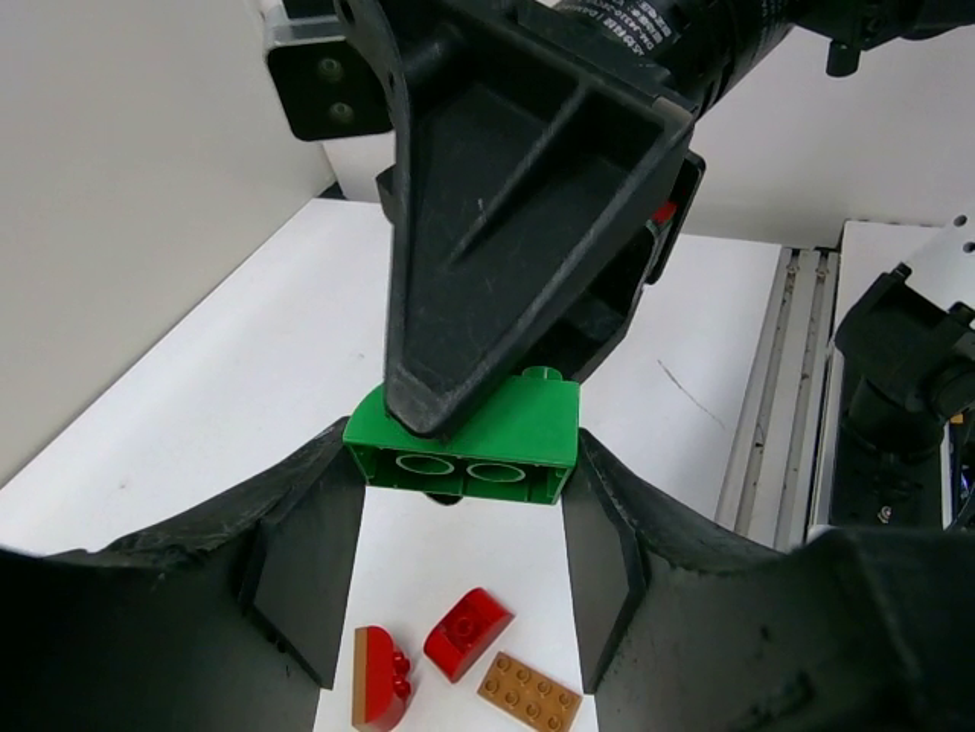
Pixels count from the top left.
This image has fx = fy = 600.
> Depth estimate for the orange-brown plate, please.
[a] 0.397 m
[b] 0.850 m
[a]
> Width across the red curved brick seen at (468, 633), please.
[a] 0.074 m
[b] 0.037 m
[b]
> Let me check the distance from the orange-brown plate seen at (529, 694) to the red-and-brown brick seen at (381, 676).
[a] 0.100 m
[b] 0.022 m
[c] 0.213 m
[d] 0.047 m
[a]
> Work out how long the red curved brick seen at (468, 633) is.
[a] 0.101 m
[b] 0.060 m
[c] 0.036 m
[b]
